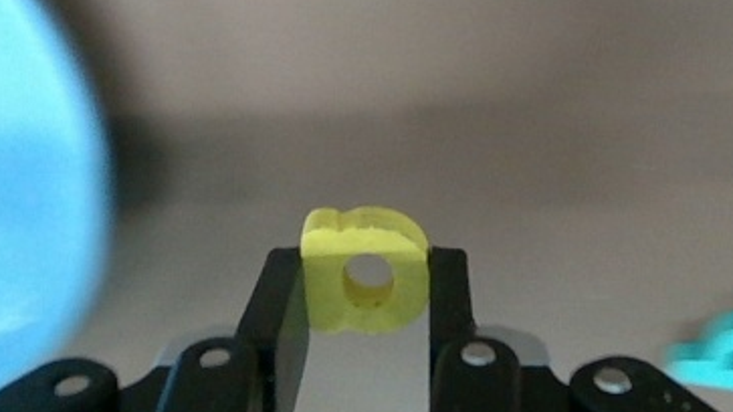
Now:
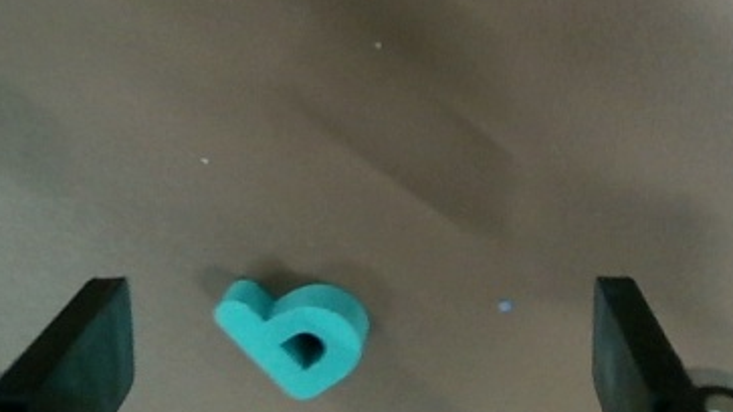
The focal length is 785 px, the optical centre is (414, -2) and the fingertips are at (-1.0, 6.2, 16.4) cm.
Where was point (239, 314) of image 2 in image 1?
[680, 366]
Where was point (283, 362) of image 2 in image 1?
[732, 377]
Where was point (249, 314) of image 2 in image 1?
[686, 362]
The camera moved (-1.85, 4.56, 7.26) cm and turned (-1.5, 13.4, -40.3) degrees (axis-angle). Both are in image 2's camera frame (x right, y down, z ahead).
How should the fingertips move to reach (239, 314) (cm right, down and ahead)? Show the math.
Match in image 1: (680, 366)
Lens distortion: too large to triangulate
Depth: about 17.7 cm
Right of the camera = (x - centre x) * depth / focal length = (239 - 414) * 17.7 / 785 = -3.9 cm
Down from the camera = (y - centre y) * depth / focal length = (314 - (-2)) * 17.7 / 785 = 7.1 cm
From the fingertips = (right, down, depth) - fingertips = (-3.9, 7.1, 17.7) - (-1.0, 6.2, 16.4) = (-2.9, 0.9, 1.3) cm
Between the fingers? maybe
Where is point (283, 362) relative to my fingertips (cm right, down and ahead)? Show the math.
Match in image 1: (732, 377)
Lens distortion: small, but the point shifts too little to triangulate reliably
Depth: about 18.0 cm
Right of the camera = (x - centre x) * depth / focal length = (283 - 414) * 18.0 / 785 = -3.0 cm
Down from the camera = (y - centre y) * depth / focal length = (362 - (-2)) * 18.0 / 785 = 8.3 cm
From the fingertips = (right, down, depth) - fingertips = (-3.0, 8.3, 18.0) - (-1.0, 6.2, 16.4) = (-2.0, 2.1, 1.6) cm
Between the fingers? no
